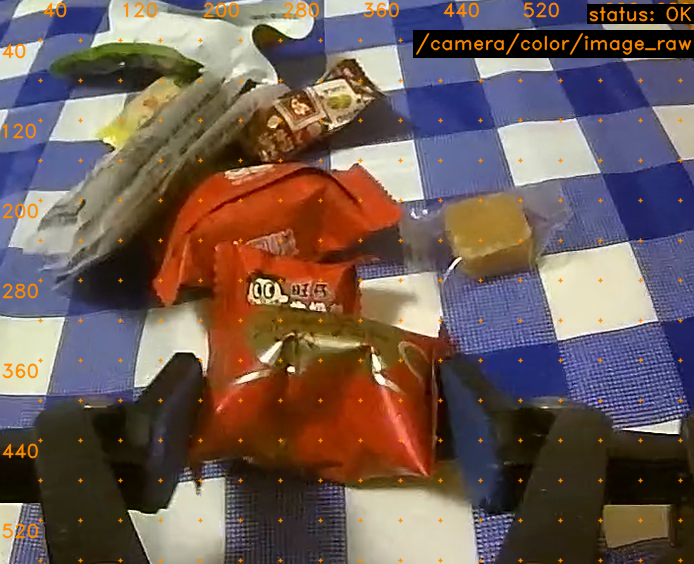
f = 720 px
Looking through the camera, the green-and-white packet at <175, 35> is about 10 inches away.
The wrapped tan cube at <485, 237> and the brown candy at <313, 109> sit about 3 inches from each other.
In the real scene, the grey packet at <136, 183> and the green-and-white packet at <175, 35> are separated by 4 inches, point to point.
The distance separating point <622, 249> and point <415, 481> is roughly 3 inches.
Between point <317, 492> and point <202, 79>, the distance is 5 inches.
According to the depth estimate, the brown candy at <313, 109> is 9 inches from the camera.
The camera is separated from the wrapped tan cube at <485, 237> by 8 inches.
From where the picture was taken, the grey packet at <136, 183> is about 8 inches away.
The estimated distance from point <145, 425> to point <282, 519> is 3 inches.
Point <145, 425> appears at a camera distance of 4 inches.
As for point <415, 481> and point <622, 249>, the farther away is point <622, 249>.
